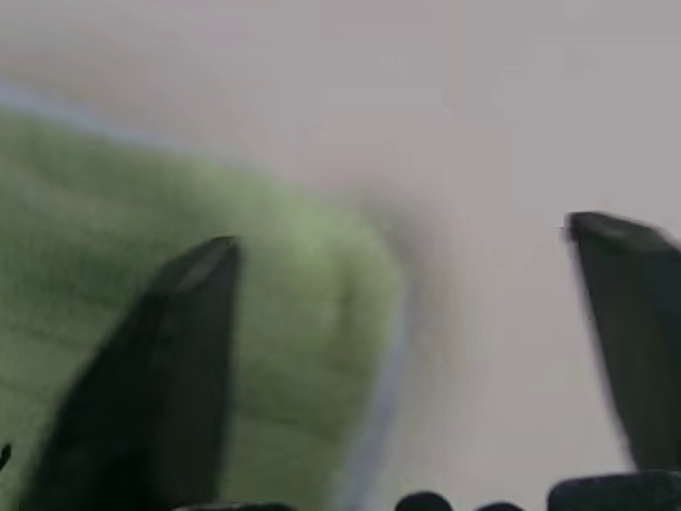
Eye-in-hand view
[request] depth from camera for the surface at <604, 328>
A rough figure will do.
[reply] about 12 cm
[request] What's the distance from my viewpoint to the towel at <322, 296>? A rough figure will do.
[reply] about 17 cm
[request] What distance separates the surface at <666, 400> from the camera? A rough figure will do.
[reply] about 10 cm
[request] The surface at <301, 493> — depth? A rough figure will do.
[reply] about 15 cm
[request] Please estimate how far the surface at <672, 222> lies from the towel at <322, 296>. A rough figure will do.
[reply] about 10 cm
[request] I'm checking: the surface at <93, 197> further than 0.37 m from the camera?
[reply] nope
